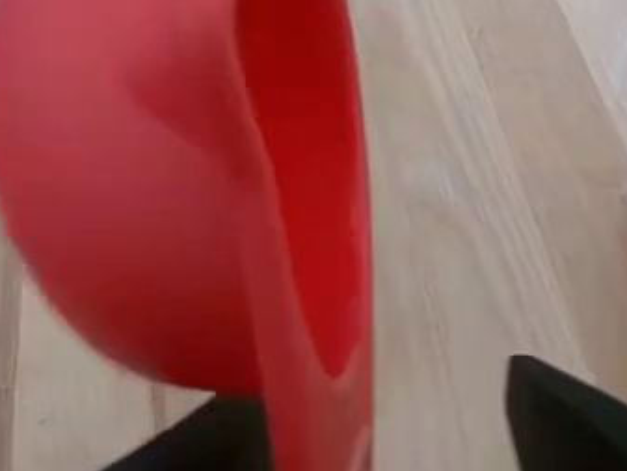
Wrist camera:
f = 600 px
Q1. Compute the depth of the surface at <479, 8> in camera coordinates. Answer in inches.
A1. Roughly 10.7 in.

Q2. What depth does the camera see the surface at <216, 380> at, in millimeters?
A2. Roughly 70 mm.

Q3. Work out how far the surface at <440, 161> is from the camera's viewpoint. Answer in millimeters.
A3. Roughly 231 mm.

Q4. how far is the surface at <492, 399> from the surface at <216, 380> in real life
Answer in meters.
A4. Roughly 0.137 m.

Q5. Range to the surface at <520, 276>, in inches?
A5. Roughly 8.1 in.

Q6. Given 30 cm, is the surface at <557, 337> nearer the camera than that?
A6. Yes.

